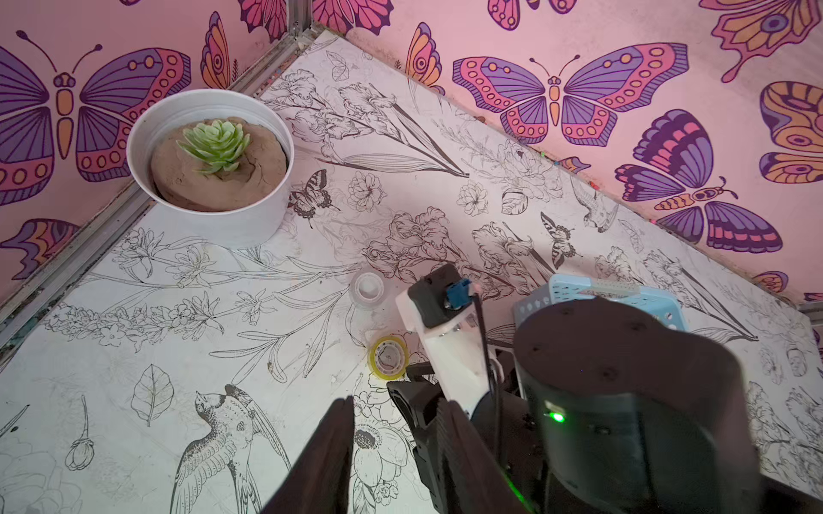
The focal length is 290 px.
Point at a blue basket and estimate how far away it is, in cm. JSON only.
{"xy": [567, 288], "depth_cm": 35.0}
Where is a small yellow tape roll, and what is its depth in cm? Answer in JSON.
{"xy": [387, 357], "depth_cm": 34.0}
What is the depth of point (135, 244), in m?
0.315
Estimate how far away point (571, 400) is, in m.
0.104
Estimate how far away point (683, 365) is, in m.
0.097
